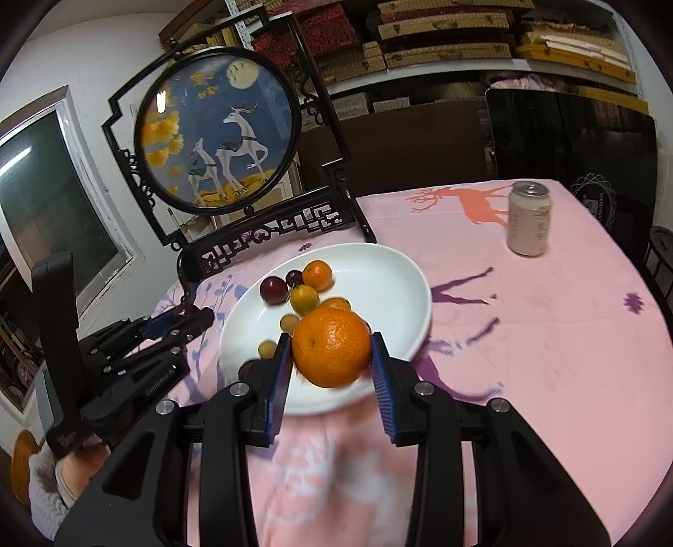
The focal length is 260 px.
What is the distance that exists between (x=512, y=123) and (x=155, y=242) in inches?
67.78

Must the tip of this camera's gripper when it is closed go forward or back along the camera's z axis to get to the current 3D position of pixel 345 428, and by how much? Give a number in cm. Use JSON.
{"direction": "forward", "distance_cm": 7.4}

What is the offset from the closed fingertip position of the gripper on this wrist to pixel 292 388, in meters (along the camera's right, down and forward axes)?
(-0.042, 0.080, 0.118)

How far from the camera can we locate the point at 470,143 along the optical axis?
0.83m

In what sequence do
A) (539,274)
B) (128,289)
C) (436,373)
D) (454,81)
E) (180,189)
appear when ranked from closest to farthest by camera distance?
1. (436,373)
2. (539,274)
3. (180,189)
4. (454,81)
5. (128,289)

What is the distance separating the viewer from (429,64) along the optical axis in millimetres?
706

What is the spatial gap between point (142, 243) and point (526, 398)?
4.946 ft

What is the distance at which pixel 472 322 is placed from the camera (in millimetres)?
240

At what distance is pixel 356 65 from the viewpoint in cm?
78.6

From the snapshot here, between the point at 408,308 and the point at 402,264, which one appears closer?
the point at 408,308

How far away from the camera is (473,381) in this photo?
0.20m

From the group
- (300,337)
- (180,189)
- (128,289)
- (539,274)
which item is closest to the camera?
(300,337)

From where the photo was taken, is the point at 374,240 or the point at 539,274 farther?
the point at 374,240

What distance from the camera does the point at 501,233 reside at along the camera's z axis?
0.33m

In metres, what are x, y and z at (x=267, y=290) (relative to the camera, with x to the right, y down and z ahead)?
(-0.090, 0.022, 0.348)

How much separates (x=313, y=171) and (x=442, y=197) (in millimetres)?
815

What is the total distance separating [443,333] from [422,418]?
0.20m

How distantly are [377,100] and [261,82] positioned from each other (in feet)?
2.65

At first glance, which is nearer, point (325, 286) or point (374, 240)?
point (325, 286)

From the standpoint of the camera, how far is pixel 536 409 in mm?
146

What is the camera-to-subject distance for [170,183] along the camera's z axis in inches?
15.03

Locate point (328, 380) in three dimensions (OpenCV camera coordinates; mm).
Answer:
(-2, 47, 109)

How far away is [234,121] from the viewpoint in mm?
352

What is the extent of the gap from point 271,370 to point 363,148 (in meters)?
1.10

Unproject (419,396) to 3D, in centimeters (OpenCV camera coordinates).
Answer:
(2.8, 3.9, 7.3)

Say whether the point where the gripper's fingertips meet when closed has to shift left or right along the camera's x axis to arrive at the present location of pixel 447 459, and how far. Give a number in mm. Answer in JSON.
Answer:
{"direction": "right", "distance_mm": 28}

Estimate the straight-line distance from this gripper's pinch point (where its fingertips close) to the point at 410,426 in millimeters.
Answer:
68
